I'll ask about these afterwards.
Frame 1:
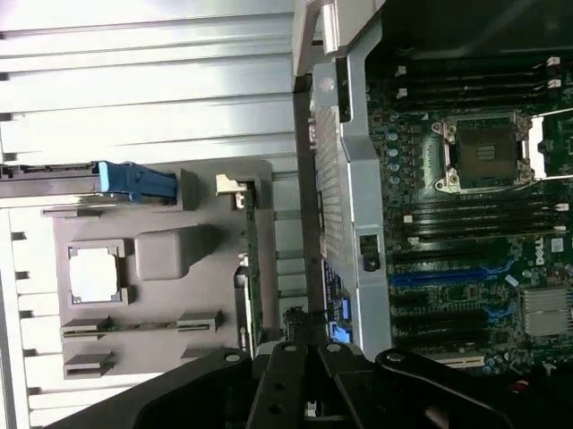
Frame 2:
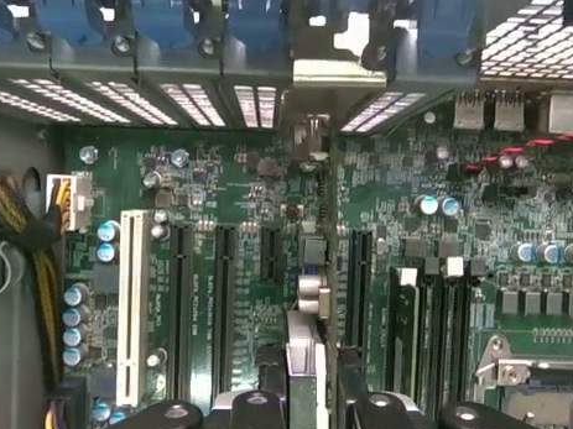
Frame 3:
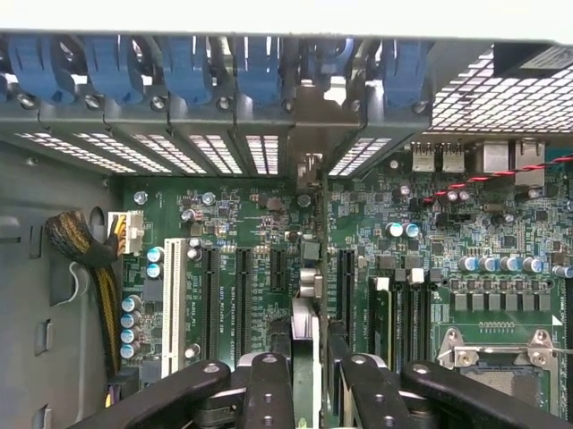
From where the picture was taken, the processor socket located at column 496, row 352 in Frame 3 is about 21 cm away.
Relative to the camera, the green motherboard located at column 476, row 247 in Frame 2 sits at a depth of 23 cm.
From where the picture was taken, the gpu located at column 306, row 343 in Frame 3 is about 13 cm away.
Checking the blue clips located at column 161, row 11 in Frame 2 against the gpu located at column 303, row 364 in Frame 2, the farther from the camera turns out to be the gpu.
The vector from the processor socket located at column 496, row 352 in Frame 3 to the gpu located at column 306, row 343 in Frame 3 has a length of 14 cm.
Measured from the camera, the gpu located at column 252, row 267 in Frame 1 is 28 cm away.
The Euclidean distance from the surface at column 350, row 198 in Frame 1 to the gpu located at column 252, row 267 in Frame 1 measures 12 cm.
